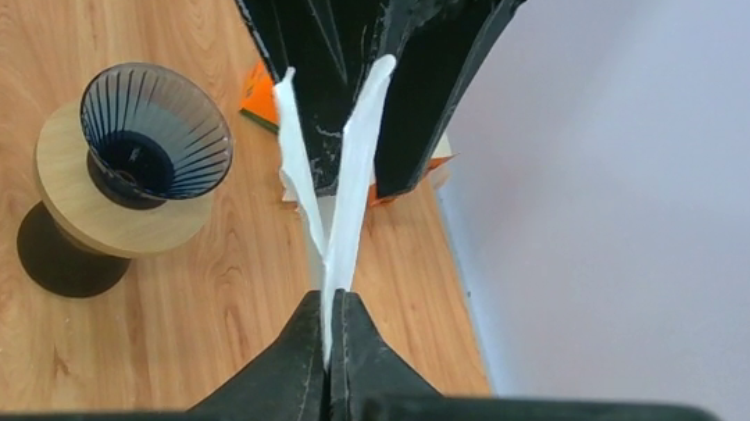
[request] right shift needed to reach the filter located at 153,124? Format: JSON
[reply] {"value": false}
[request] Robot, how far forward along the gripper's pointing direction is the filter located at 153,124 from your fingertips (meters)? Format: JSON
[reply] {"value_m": 0.237}
